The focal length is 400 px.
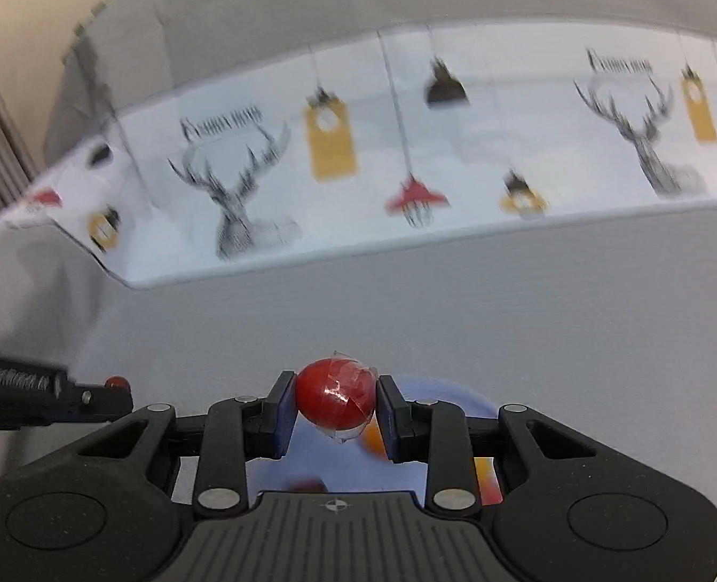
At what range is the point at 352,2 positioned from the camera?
45.3cm

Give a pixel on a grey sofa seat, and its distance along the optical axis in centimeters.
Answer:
[502, 305], 36.6 centimeters

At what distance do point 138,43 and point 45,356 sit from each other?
0.489 meters

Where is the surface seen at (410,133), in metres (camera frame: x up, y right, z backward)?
(0.212, 0.072, -0.505)

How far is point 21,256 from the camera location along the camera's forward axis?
360 mm

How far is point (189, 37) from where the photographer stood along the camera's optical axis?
477mm

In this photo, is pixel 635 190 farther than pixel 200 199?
No

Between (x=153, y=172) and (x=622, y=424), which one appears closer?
(x=622, y=424)

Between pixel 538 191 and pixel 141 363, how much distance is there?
532mm

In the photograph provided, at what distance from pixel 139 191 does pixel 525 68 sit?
62.0 cm

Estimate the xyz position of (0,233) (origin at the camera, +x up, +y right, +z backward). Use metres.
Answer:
(0.079, -0.489, -0.379)

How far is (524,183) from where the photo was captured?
48.3 cm

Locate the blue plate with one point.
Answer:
[448, 397]

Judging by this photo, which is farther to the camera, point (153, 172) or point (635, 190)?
point (153, 172)

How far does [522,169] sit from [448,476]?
50.7 centimetres

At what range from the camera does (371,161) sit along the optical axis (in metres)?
0.519

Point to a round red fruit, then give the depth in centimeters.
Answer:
(335, 399), 12.8 centimeters

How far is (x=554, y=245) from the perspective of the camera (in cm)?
41.1

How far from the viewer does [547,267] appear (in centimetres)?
38.9

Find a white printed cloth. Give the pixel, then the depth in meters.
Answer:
[395,145], 0.511 meters

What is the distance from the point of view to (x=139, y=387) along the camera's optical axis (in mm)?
375
